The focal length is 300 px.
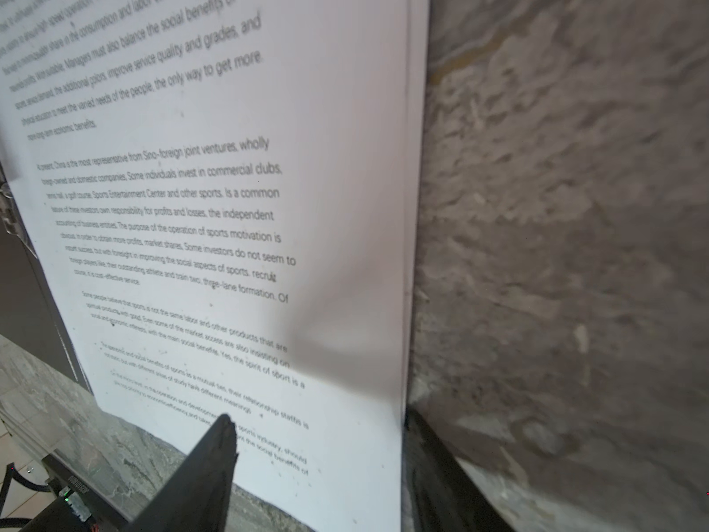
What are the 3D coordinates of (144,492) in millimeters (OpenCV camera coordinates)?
(-184, 186, 242)

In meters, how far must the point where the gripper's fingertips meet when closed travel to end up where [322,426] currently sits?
0.020

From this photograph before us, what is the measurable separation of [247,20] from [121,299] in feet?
0.431

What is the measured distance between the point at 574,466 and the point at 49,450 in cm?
59.1

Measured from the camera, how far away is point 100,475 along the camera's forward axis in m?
0.287

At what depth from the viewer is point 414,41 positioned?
62 mm

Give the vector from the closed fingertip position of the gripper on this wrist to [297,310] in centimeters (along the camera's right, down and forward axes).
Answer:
(-0.6, -3.5, 0.3)

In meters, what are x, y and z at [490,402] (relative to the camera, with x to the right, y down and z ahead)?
(0.036, 0.034, 0.086)

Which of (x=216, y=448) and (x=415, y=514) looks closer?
(x=216, y=448)

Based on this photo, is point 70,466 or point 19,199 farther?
point 70,466

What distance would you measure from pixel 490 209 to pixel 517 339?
1.21 inches

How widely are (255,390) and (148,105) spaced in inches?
4.12

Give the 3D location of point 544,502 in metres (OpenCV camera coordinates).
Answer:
(0.051, 0.061, 0.090)

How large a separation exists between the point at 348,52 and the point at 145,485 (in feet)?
1.069

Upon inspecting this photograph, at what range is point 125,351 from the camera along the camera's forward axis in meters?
0.150

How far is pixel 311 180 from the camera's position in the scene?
7.8 cm

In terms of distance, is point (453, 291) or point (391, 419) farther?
point (391, 419)

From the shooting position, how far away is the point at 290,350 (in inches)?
4.12

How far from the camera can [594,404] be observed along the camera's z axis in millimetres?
76

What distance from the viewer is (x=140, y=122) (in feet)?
0.293

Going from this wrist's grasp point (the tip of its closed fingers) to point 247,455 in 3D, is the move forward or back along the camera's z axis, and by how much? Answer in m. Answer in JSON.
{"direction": "forward", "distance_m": 0.047}

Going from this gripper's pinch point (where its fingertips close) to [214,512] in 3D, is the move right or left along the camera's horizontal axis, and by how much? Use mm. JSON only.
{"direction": "left", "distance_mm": 23}

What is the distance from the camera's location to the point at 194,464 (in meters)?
0.067

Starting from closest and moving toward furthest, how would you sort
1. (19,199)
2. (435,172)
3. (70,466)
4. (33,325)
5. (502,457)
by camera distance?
(435,172), (502,457), (19,199), (33,325), (70,466)

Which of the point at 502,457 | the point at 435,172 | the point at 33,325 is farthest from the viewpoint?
the point at 33,325

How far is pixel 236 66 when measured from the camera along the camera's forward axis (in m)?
0.073

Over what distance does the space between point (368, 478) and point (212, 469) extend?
65 millimetres
